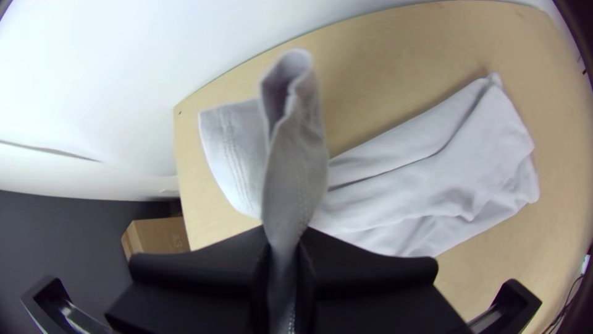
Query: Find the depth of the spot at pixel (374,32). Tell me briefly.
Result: Roughly 272 mm from the viewpoint.
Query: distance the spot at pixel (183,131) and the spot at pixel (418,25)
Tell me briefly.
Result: About 488 mm, straight-line.
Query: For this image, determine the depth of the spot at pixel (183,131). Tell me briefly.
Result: Approximately 398 mm.
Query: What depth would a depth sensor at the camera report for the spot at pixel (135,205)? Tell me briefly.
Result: Close to 1121 mm.
